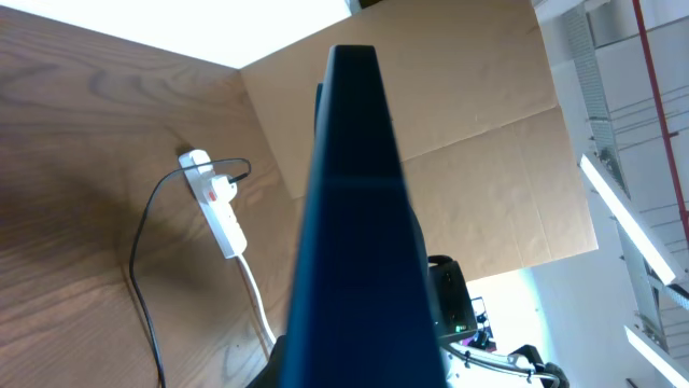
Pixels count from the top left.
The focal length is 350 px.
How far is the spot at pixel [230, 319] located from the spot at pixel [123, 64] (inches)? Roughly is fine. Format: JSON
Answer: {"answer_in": 18}
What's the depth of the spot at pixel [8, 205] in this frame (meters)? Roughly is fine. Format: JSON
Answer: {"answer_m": 0.34}
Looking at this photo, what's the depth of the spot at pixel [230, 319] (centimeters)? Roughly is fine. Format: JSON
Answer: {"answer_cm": 60}
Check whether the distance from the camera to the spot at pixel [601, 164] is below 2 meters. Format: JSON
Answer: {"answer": false}
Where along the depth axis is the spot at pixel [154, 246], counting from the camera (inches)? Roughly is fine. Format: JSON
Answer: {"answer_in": 20}
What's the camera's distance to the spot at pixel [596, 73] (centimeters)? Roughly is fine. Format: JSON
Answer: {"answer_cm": 279}
